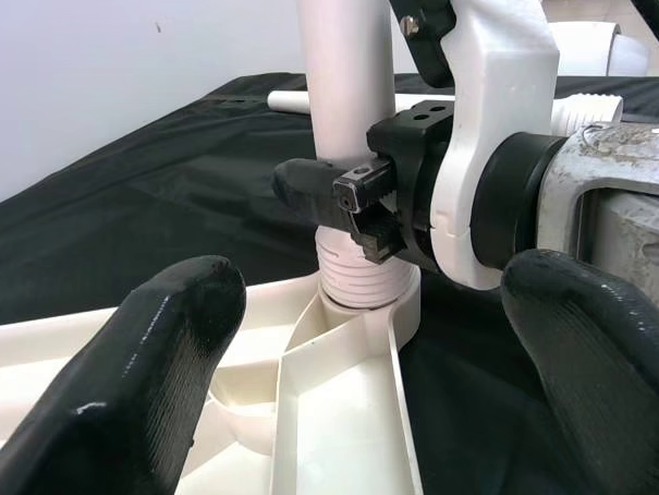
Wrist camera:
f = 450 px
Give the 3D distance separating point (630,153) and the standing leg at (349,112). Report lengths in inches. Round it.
4 inches

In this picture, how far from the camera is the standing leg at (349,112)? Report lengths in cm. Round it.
18 centimeters

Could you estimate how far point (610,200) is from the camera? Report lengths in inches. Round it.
4 inches

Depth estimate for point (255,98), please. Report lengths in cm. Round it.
60 centimeters

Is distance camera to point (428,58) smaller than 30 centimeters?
yep

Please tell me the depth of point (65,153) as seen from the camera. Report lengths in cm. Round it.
45 centimeters

